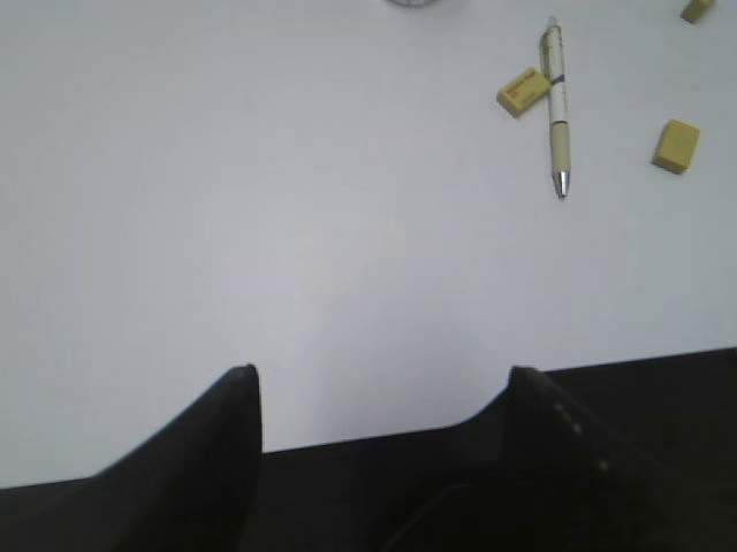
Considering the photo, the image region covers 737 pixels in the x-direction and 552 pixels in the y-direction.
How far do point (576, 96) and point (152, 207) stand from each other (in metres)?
0.301

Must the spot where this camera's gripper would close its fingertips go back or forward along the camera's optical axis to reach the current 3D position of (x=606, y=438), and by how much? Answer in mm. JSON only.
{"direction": "back", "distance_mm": 32}

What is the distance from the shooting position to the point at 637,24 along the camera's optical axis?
1.402 ft

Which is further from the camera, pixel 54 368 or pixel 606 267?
pixel 606 267

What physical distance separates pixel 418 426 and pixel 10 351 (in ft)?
0.794

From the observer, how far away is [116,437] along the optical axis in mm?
321

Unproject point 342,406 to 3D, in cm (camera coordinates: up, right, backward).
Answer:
(-8.7, -1.5, -33.0)

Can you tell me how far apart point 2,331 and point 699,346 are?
418 millimetres

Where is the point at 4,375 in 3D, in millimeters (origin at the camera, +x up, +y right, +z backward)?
(-69, -210, -330)

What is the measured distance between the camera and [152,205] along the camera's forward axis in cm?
36.9

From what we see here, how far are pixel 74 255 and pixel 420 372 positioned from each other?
226 mm

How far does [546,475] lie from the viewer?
0.311 feet

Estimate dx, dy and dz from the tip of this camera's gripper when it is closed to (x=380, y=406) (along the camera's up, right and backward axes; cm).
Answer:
(-5.6, 0.5, -21.0)

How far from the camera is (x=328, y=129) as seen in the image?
15.42 inches

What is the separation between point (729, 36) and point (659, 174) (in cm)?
13.8

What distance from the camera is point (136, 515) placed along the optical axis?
0.222ft

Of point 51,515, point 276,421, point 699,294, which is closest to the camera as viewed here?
point 51,515

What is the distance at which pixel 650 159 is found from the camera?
0.389 metres

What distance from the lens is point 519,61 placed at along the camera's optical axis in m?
0.414

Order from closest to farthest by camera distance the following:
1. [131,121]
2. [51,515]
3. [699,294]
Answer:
[51,515] < [699,294] < [131,121]

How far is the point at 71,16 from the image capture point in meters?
0.419

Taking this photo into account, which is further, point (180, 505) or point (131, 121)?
point (131, 121)

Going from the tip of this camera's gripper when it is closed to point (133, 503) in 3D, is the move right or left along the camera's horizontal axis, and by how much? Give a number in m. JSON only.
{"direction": "left", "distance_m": 0.031}

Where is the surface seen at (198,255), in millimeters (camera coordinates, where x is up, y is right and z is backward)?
(0, -107, -358)

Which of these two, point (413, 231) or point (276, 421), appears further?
point (413, 231)

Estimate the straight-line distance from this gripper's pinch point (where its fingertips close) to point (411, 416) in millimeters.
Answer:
219

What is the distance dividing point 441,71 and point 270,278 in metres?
0.195
